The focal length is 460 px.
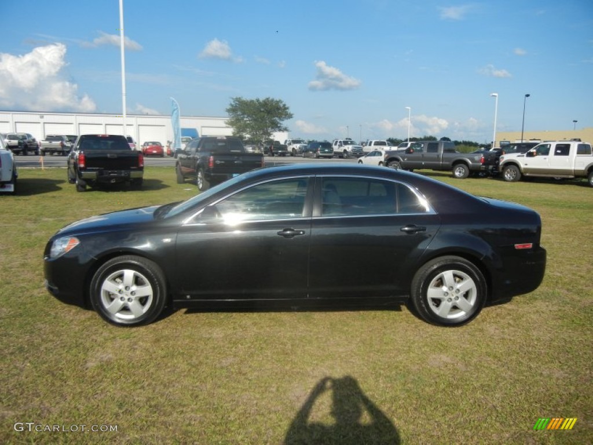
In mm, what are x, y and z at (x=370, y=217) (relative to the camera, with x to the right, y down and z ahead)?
(685, -45, 4238)

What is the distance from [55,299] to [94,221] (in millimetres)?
1061

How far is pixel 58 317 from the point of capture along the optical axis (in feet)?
14.5

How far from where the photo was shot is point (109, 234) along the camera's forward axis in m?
4.14

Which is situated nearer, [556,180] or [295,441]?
[295,441]

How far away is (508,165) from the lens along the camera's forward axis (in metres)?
22.3

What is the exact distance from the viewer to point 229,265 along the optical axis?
13.5 feet

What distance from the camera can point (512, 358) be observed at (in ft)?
12.1

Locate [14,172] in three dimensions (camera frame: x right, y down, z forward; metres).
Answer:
(-8.28, -1.47, 13.53)

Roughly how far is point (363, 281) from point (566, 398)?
1751 millimetres

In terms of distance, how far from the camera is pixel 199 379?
132 inches

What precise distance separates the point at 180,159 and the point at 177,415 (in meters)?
15.6

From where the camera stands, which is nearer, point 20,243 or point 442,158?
point 20,243

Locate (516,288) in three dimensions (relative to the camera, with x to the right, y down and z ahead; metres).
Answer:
(2.07, 0.62, 4.33)

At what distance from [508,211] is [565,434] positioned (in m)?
2.20

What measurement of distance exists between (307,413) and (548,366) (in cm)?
198

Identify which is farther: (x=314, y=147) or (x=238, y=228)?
(x=314, y=147)

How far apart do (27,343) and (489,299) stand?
4110 millimetres

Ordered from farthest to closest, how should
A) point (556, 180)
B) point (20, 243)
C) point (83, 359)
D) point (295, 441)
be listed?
point (556, 180) → point (20, 243) → point (83, 359) → point (295, 441)

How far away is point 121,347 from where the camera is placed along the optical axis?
381cm

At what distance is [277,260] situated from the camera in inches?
161

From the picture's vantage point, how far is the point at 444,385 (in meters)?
3.29

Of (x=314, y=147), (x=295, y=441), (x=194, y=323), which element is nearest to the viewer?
(x=295, y=441)
